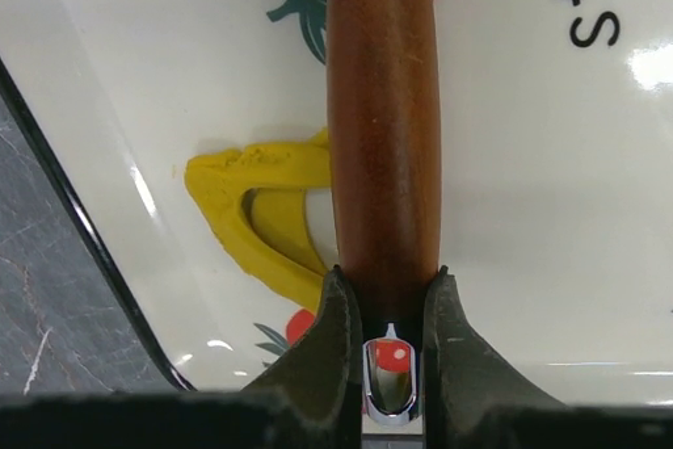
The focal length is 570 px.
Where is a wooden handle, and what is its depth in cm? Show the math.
Pixel: (383, 87)
Edges: (331, 155), (440, 152)
Span in pixels = √((440 − 331)² + (155 − 152)²) = 109 px
Real span ≈ 2.4 cm
Depth = focal length × real span / span in pixels = 570 × 2.4 / 109 = 12.6 cm
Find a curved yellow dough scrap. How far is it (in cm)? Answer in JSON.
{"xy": [248, 185], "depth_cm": 17.0}
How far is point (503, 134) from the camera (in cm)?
14.9
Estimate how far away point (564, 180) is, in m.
0.15
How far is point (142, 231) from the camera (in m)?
0.20
